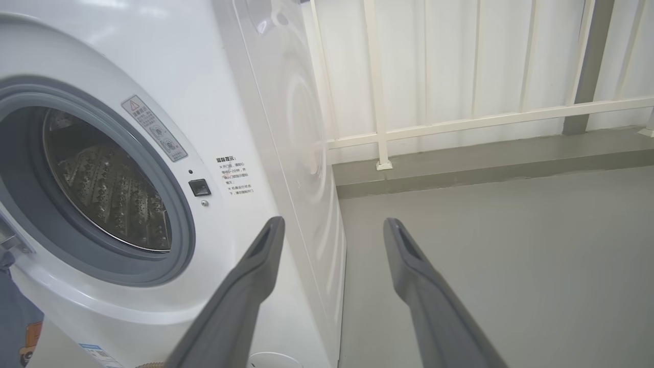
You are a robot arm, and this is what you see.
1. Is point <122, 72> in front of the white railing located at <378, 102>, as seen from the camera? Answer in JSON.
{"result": true}
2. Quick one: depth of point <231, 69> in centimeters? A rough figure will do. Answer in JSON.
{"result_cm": 23}
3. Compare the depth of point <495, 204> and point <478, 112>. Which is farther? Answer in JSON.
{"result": "point <478, 112>"}
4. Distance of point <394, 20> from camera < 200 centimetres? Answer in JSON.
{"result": true}
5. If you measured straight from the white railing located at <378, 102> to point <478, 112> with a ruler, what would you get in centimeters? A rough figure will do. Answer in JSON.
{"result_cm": 43}
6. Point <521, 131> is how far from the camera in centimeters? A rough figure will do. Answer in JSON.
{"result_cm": 119}
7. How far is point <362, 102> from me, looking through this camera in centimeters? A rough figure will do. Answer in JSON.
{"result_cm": 115}
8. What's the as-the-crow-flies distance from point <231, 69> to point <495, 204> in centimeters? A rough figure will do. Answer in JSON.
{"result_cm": 100}
